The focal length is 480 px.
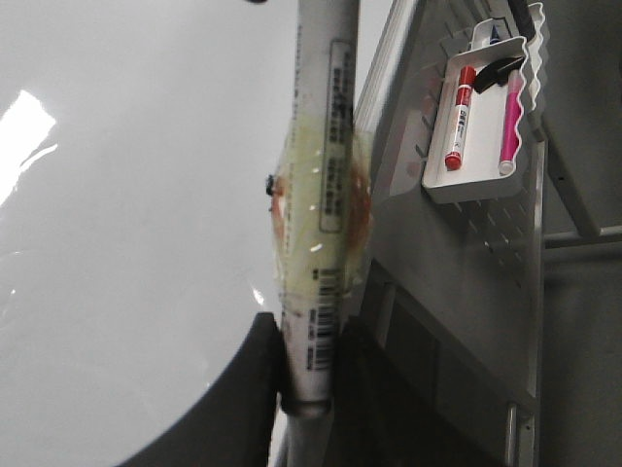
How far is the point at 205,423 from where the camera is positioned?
70 millimetres

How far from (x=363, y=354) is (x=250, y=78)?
25.0 centimetres

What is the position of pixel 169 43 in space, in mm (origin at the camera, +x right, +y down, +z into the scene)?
(-90, -109, 308)

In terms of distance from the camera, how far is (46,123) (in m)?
0.263

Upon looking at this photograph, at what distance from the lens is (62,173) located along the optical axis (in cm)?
25.0

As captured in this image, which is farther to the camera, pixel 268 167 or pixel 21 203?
pixel 268 167

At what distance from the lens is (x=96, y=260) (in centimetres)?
23.3

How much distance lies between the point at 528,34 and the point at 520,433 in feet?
1.464

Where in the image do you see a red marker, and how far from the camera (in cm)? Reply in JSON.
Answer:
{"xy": [459, 117], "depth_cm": 50.6}

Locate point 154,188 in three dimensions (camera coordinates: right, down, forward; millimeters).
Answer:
(-85, -14, 258)

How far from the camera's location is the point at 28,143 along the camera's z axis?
10.03 inches

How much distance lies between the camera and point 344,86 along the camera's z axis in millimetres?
100

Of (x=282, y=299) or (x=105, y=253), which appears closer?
(x=282, y=299)

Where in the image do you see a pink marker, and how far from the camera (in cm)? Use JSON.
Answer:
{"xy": [510, 121], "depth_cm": 45.7}

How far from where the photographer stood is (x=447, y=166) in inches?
18.68

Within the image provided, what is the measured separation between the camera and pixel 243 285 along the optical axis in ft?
0.805

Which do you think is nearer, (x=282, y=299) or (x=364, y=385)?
(x=364, y=385)

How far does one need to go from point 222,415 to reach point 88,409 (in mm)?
164

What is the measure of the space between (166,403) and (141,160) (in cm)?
12.7
